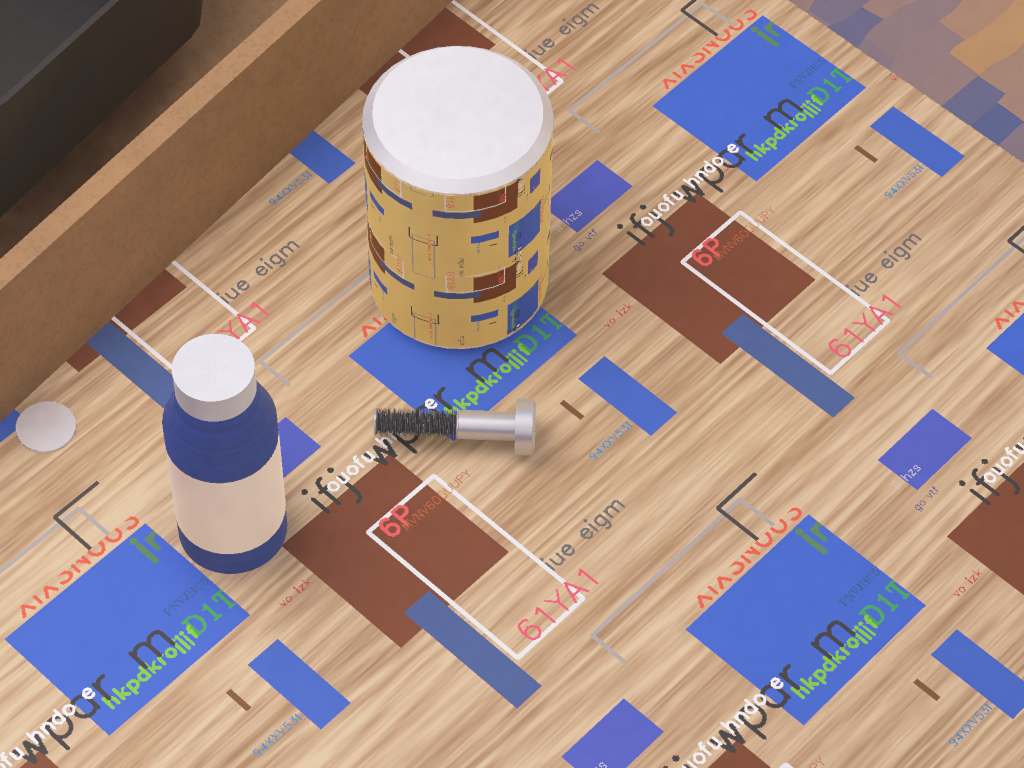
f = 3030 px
> distance from camera to the coin near 45,427? A rough figure will do.
around 1.2 m
> Checking: how far is the can near 458,195 from my camera right now? A rough figure will do.
around 1.2 m
> The bolt near 466,424 — depth? A rough figure will do.
around 1.2 m
> how about point 512,363, is it farther than 1.9 m from the camera
no
> How far do you reckon the bolt near 466,424 is from the can near 458,195? A rough figure will do.
around 0.1 m
> Not the pixel distance, the real one: how far is point 644,198 from point 210,132? A rough figure will do.
around 0.2 m
> Find the distance between the bottle near 224,457 and the camera. A rough figure will do.
around 1.1 m
